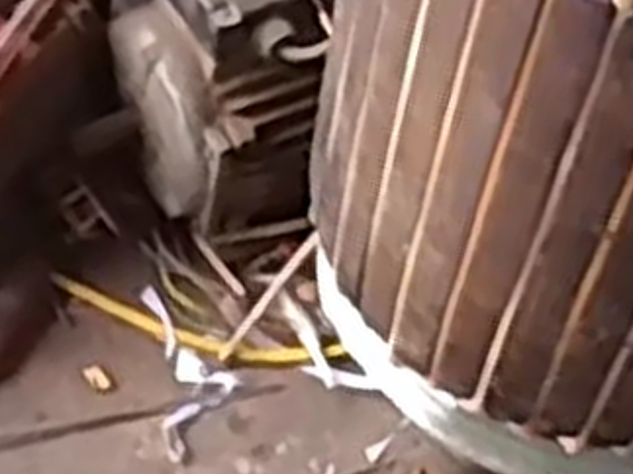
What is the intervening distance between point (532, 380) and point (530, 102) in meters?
0.134

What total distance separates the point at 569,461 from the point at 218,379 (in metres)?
0.489

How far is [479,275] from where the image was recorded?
0.546m

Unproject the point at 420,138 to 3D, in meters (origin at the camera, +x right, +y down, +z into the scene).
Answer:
(0.035, -0.034, 0.528)

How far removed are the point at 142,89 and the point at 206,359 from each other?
0.193 m

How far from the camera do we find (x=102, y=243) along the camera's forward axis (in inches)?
43.47

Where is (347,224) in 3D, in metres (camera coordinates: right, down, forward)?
(0.012, -0.005, 0.598)

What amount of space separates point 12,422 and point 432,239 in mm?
541

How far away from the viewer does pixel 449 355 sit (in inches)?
23.05

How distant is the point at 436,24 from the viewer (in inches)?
19.27

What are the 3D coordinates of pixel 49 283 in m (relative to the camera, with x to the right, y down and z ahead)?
(-0.189, 0.032, 1.077)

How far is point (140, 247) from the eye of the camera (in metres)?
1.097

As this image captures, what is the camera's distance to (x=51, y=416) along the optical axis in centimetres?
102.3

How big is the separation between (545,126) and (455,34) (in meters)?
0.040

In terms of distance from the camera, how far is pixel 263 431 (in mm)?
1049

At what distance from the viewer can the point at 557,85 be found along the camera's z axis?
1.532ft

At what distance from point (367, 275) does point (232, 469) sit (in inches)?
18.05

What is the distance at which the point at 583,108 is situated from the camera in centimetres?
46.8
